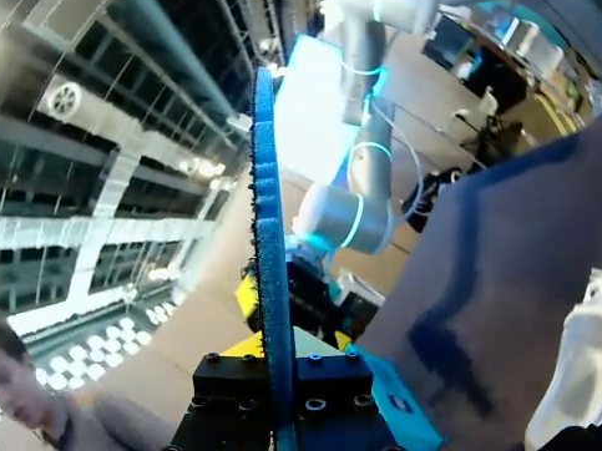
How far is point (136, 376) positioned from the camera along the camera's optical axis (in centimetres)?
154.3

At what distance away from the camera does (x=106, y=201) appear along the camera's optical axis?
4124mm

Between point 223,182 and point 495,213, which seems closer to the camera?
point 495,213

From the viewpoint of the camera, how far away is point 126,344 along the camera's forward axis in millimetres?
5300

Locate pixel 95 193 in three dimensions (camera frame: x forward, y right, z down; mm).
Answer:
(3986, -3992, -642)

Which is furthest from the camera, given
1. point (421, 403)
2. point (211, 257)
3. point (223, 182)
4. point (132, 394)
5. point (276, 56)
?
point (223, 182)

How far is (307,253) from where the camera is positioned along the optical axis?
1.337 ft

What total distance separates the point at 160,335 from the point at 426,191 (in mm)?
2554

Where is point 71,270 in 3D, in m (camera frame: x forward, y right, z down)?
(3.955, -4.821, 0.961)

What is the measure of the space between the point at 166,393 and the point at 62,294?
496.1 centimetres

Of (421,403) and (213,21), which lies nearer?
(421,403)

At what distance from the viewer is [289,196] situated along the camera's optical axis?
237.3cm

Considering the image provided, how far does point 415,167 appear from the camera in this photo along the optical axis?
209.8 centimetres

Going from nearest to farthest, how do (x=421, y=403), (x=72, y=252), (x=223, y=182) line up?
(x=421, y=403)
(x=72, y=252)
(x=223, y=182)

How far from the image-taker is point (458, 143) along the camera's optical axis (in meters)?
1.952

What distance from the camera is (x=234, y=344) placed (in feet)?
7.840

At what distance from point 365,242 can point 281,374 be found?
1.427ft

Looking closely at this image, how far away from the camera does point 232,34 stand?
15.877 ft

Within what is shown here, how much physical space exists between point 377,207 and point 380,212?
1.2cm

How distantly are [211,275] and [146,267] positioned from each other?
5163 mm

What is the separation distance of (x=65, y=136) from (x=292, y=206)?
4165 millimetres

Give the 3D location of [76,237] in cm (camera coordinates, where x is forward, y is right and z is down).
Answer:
(376.4, -434.2, 21.9)

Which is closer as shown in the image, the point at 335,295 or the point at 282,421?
the point at 282,421
